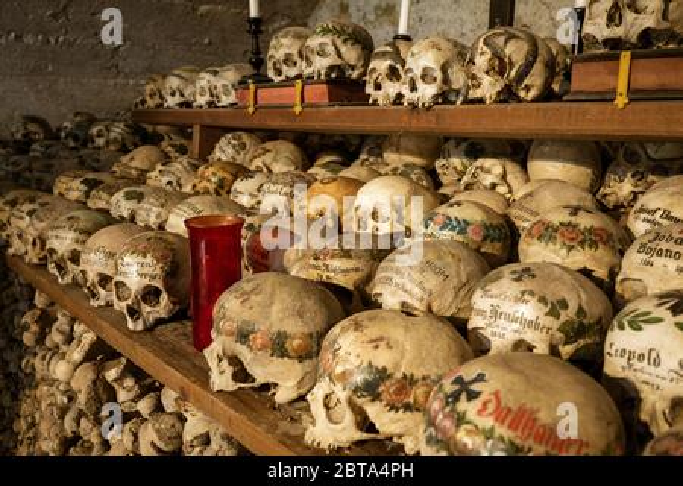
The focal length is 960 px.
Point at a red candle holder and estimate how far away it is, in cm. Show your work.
Pixel: (211, 268)
Endpoints: (199, 350), (219, 216)
Apparent size = √((219 − 199)² + (350 − 216)²) = 135 px
Actual size ≈ 16.9 cm
Distance = focal length × actual size ÷ apparent size = 960 × 16.9 ÷ 135 = 120.2 cm
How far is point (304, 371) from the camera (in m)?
1.064
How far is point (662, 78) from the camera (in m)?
1.015
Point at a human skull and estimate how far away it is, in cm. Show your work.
Pixel: (518, 401)
Endpoints: (427, 407), (618, 413)
Apparent size = √((618 − 427)² + (413 − 407)²) = 191 px
Actual size ≈ 17.1 cm
Distance = focal length × actual size ÷ apparent size = 960 × 17.1 ÷ 191 = 85.9 cm
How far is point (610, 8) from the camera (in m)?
1.062
